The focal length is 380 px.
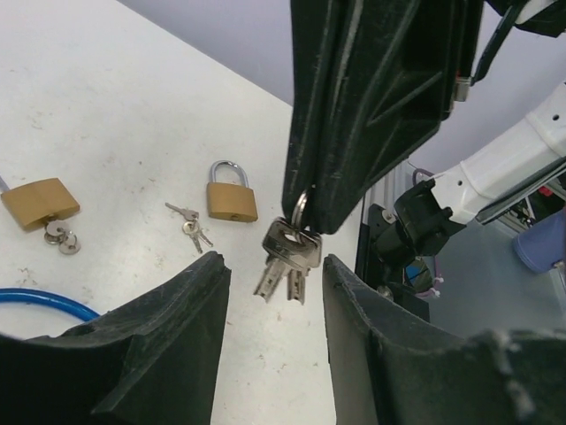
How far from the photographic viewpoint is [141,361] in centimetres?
6.4

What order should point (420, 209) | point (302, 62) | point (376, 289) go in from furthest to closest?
1. point (376, 289)
2. point (420, 209)
3. point (302, 62)

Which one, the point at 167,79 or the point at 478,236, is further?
the point at 478,236

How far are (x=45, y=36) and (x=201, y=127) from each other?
0.816 ft

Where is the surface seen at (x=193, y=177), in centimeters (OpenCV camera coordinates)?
(-12.3, -4.8, 52.9)

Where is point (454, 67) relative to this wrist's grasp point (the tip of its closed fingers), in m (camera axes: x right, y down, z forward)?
(0.071, -0.076, 0.000)

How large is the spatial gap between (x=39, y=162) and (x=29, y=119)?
67 mm

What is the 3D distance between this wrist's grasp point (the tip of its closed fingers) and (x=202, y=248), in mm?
337

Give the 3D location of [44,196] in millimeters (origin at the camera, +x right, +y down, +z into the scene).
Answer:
(-247, -17, 395)

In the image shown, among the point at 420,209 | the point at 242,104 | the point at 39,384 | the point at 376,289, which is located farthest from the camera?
the point at 242,104

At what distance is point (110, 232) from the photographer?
1.398ft

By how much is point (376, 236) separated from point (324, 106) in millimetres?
515

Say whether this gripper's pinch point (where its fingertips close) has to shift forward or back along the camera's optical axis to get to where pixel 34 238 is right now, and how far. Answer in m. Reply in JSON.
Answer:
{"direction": "forward", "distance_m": 0.235}

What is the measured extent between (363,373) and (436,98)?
0.125 meters

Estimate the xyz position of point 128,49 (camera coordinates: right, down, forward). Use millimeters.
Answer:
(-248, -263, 617)

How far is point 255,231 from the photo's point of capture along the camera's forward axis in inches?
20.66

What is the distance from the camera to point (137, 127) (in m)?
0.532

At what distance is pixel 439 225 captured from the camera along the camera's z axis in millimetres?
499

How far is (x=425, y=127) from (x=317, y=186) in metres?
0.065

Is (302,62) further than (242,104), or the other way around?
(242,104)

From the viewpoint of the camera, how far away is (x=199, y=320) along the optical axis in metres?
0.102

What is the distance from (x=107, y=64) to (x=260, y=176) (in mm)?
285

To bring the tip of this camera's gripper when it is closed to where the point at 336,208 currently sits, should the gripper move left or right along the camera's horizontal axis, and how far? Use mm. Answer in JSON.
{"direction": "right", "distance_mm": 22}

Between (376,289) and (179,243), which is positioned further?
(376,289)

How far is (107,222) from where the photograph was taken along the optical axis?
16.94 inches

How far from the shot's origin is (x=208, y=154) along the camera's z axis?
1.857 ft

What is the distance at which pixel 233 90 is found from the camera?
68.5 cm
